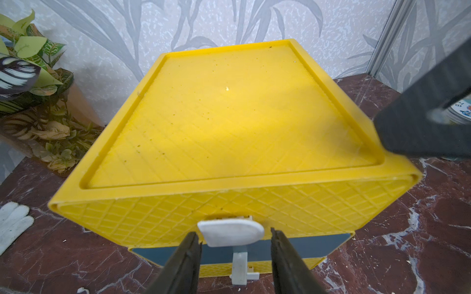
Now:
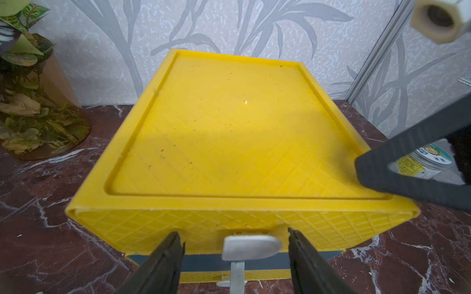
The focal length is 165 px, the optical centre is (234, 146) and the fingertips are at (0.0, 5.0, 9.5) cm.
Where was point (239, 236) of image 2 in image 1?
[211, 220]
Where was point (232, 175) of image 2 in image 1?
[203, 160]
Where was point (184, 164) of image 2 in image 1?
[157, 155]
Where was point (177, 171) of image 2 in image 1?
[150, 162]
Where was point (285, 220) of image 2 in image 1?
[260, 200]
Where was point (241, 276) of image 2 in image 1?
[241, 265]
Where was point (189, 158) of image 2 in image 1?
[163, 150]
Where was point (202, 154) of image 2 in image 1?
[176, 143]
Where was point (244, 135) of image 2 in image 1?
[221, 119]
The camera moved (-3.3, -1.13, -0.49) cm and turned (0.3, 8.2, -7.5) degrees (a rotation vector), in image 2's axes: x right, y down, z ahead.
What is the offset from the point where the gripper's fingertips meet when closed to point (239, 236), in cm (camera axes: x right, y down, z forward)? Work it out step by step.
Match in image 1: (211, 220)
Lens distortion: small
Without the rotation = (211, 220) rotated by (-0.3, -8.2, 7.5) degrees = (176, 218)
Shift in x = 176 − 239 = -63 px
Pixels from centre = 176 − 234 = -58 px
Depth = (focal length × move right − pixels from centre × move ahead) ÷ shift = (165 × (-3.3) − (-58) × (-0.49)) ÷ (-63) = (-544.5 − 28.42) ÷ (-63) = -572.92 ÷ (-63) = 9.1 cm
Right of the camera ≈ 0.3 cm
Down from the camera ≈ 4.6 cm
From the fingertips = (right, down, depth) − fingertips = (0.3, 4.6, 9.1) − (0.0, 5.0, 9.5) = (0.3, -0.4, -0.4) cm
Is that point where the fingertips would close? yes
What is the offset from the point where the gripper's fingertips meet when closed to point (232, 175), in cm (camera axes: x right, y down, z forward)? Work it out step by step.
Match in image 1: (203, 160)
Lens distortion: small
Without the rotation = (203, 160) rotated by (-0.3, -8.2, 7.5) degrees = (176, 156)
Shift in x = 176 − 232 = -56 px
Pixels from centre = 176 − 234 = -58 px
Depth = (focal length × move right − pixels from centre × move ahead) ÷ shift = (165 × (-3.3) − (-58) × (-0.49)) ÷ (-56) = (-544.5 − 28.42) ÷ (-56) = -572.92 ÷ (-56) = 10.2 cm
Right of the camera = (x − centre x) × depth ÷ focal length = (232 − 234) × 10.2 ÷ 165 = -0.1 cm
Down from the camera = (y − centre y) × depth ÷ focal length = (175 − 146) × 10.2 ÷ 165 = 1.8 cm
From the fingertips = (right, down, depth) − fingertips = (-0.1, 1.8, 10.2) − (0.0, 5.0, 9.5) = (-0.1, -3.2, 0.7) cm
Is that point where the fingertips would close? no
